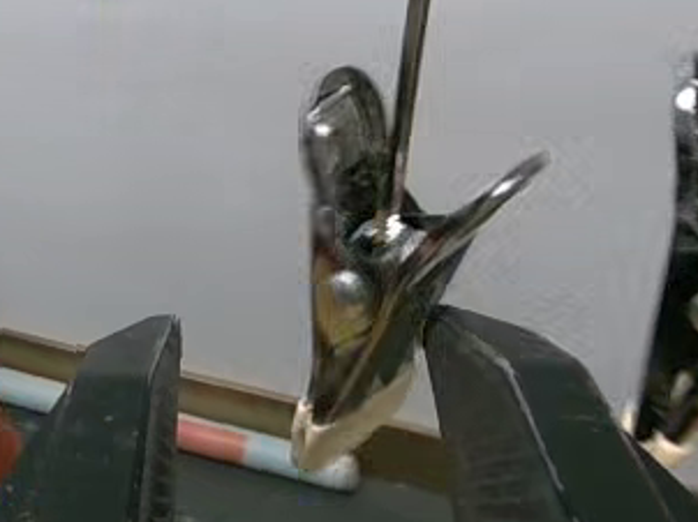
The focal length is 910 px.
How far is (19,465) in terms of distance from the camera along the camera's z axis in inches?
2.85

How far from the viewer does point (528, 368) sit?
0.280ft

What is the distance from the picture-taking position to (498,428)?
0.277 feet

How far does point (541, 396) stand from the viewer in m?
0.081

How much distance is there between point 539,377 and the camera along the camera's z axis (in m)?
0.084

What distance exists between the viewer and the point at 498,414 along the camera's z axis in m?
0.085
